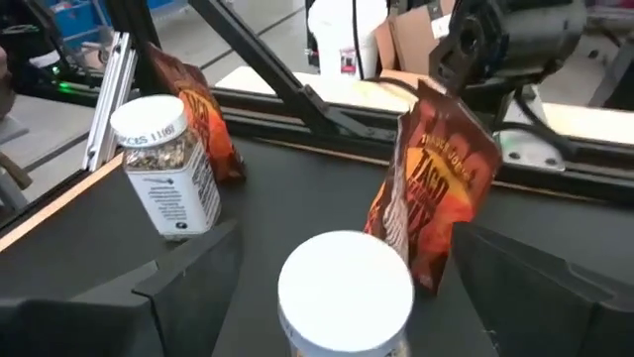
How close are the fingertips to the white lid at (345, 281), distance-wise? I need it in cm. 1.5
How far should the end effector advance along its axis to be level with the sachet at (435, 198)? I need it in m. 0.074
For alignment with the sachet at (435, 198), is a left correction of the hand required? no
